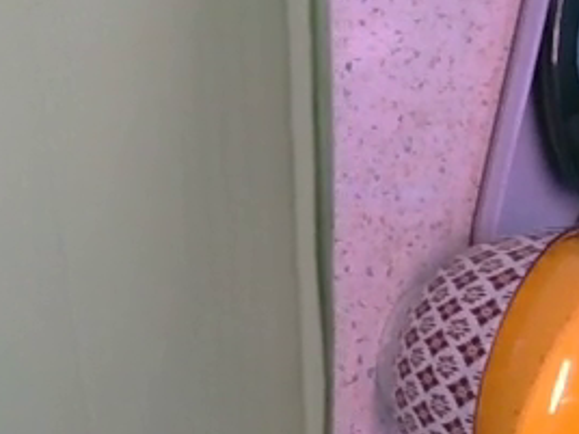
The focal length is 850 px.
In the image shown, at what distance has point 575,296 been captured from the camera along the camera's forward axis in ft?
0.803

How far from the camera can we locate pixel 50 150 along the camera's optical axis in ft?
0.492

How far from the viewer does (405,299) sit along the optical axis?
312 mm

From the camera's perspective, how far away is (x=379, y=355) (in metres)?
0.308

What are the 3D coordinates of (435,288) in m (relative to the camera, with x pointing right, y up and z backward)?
(0.049, -0.024, -0.282)

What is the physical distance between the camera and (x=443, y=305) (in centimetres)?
27.1

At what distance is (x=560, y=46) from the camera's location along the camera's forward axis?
0.349m

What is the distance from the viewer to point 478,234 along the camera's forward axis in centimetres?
33.8

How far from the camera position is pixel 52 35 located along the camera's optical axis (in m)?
0.143

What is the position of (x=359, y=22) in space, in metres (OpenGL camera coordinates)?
(0.023, 0.063, -0.279)

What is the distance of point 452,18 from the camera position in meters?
0.317

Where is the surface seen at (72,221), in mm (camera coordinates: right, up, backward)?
(-38, -1, -150)
